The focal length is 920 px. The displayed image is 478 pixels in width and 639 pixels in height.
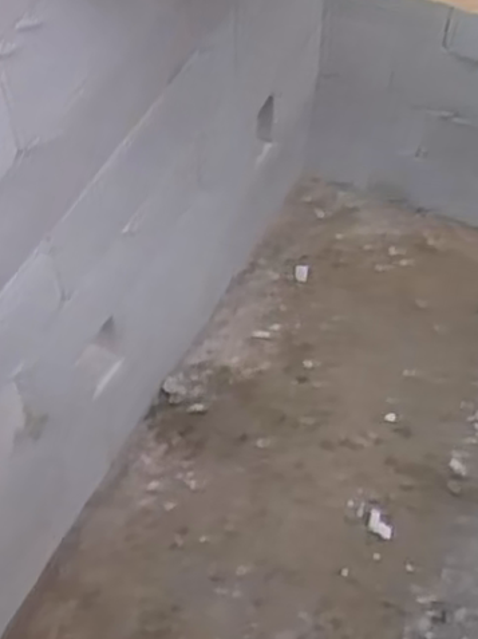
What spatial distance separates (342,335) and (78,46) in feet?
4.498

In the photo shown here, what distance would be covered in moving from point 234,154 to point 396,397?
29.45 inches

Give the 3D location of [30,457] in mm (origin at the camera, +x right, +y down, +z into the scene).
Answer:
(-368, 241, 1644)

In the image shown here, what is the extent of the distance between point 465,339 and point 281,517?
0.658m

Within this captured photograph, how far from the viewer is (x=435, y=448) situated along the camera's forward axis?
2.242 meters

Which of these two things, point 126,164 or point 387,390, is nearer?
point 126,164

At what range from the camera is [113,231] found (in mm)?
1579

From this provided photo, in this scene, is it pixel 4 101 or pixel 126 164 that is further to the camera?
pixel 126 164

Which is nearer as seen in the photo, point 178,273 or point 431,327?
point 178,273

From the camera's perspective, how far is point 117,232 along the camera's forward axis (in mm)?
1602

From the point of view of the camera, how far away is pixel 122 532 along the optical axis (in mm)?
2061

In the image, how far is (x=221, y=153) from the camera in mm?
1918

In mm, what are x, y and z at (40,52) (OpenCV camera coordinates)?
(-242, -325, 1091)

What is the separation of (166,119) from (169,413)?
892 millimetres

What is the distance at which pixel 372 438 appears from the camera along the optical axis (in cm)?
225.6

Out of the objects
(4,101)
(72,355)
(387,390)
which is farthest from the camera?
(387,390)

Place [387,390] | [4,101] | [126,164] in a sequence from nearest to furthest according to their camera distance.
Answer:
[4,101] < [126,164] < [387,390]

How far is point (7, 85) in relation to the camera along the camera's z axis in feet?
3.501

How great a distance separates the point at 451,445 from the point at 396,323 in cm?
34.0

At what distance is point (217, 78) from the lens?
1668mm

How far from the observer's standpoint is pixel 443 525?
2.149 metres

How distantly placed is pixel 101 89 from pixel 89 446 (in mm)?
812

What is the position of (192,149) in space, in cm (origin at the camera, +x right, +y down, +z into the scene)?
(-9.0, -32.5, 174.4)
